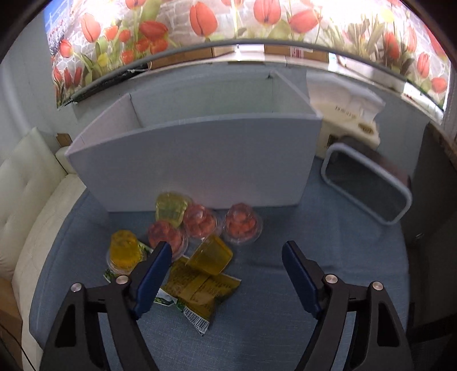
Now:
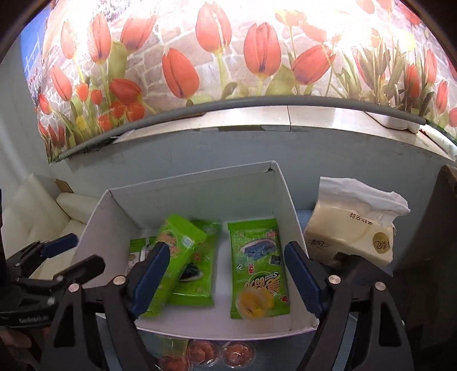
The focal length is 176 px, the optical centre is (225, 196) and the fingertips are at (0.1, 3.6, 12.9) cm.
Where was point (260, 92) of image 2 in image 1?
[264, 36]
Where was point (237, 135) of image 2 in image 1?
[243, 68]
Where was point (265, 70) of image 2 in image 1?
[268, 21]
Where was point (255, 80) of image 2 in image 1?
[260, 28]
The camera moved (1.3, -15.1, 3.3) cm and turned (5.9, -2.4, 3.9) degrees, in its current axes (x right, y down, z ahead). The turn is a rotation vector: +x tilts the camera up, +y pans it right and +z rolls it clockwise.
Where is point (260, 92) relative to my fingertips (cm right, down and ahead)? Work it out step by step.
Same point in image 1: (264, 36)
Lens distortion: too large to triangulate
Estimated depth ~ 25.0 cm
Right of the camera ~ 5.9 cm
Down from the camera ~ -17.4 cm
Offset = (right, down, depth) - fingertips = (5.9, -17.4, 25.0) - (0.1, 3.6, 12.9) = (5.8, -21.0, 12.1) cm
If I closed now, would that point be between the fingertips? no
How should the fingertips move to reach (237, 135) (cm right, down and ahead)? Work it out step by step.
Same point in image 1: (243, 68)
Lens distortion: too large to triangulate
Estimated depth ~ 32.6 cm
Right of the camera ~ 2.4 cm
Down from the camera ~ -12.0 cm
Offset = (right, down, depth) - fingertips = (2.4, -12.0, 32.6) - (0.1, 3.6, 12.9) = (2.3, -15.6, 19.7) cm
If I closed now, would that point be between the fingertips? no
